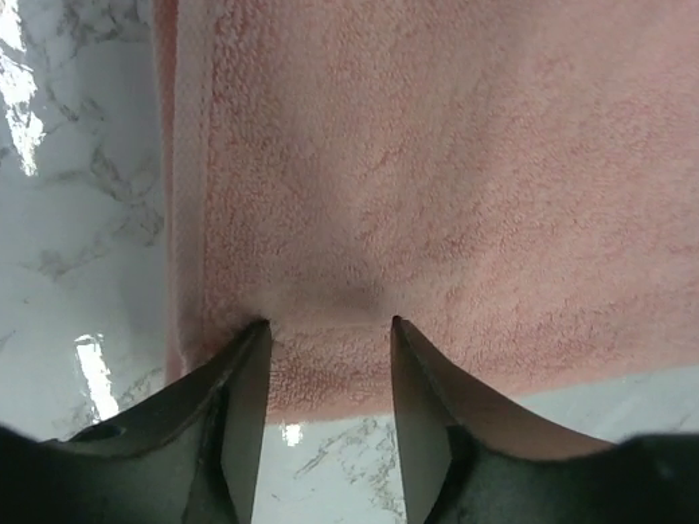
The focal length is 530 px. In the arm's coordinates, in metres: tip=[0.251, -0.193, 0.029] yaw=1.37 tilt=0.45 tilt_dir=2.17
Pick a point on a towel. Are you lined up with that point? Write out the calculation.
Towel: pixel (488, 144)
Where the gripper would land: (312, 305)
Gap right in the image ~ 0.053 m
Gap up in the image ~ 0.045 m
Image right, in the arm's axes = (cos(yaw), sin(yaw)) = (cos(1.37), sin(1.37)) = (0.199, 0.980)
Image up, in the arm's axes = (-sin(yaw), cos(yaw)) = (-0.980, 0.199)
Move = gap right * image right + gap up * image up = 0.053 * (0.199, 0.980) + 0.045 * (-0.980, 0.199) = (-0.034, 0.061) m
New position = tip + move = (0.251, -0.193) + (-0.034, 0.061) = (0.217, -0.132) m
Distance to move = sqrt((-0.034)**2 + 0.061**2) = 0.070 m
Lined up (within 0.02 m)? 0.070 >= 0.02, so no
